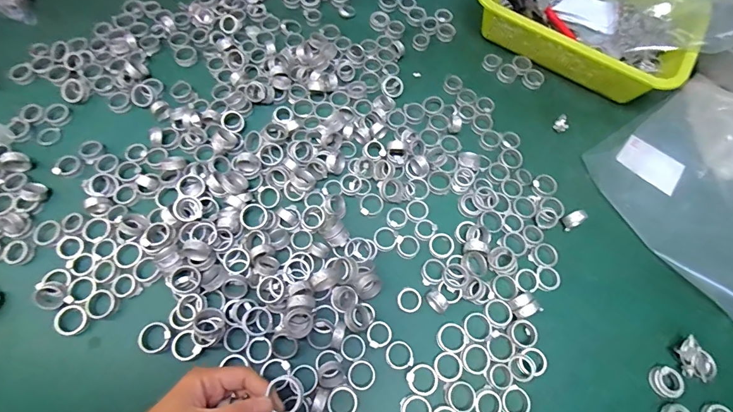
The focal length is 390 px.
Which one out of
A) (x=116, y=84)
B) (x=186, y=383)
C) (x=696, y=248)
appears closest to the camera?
(x=186, y=383)

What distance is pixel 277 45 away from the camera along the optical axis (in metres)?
0.50

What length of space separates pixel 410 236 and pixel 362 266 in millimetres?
65

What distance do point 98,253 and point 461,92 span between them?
454 millimetres

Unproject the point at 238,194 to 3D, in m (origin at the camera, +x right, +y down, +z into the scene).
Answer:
(-0.138, -0.012, 0.413)

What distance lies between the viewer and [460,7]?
22.16 inches

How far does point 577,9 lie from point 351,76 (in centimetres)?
32.3

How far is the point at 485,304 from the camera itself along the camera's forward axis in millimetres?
392

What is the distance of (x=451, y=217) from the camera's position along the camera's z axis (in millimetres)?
432

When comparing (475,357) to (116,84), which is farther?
(116,84)

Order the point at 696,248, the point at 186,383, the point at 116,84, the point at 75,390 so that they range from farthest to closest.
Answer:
1. the point at 116,84
2. the point at 696,248
3. the point at 75,390
4. the point at 186,383

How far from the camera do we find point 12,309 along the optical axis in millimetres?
373

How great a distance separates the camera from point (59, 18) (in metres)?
0.53

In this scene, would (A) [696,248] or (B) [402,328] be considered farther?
(A) [696,248]

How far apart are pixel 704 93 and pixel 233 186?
1.922ft

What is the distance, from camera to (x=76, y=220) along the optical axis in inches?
16.06

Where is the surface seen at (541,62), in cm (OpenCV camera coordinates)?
(23.6, -19.4, 52.1)

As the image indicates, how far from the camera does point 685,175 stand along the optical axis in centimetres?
47.2

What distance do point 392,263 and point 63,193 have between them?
37.1 centimetres

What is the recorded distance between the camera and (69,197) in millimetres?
423

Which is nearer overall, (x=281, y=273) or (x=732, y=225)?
(x=281, y=273)

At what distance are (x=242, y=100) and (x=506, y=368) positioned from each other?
0.41 metres

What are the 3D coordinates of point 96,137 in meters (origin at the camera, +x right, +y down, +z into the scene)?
(-0.316, -0.080, 0.450)
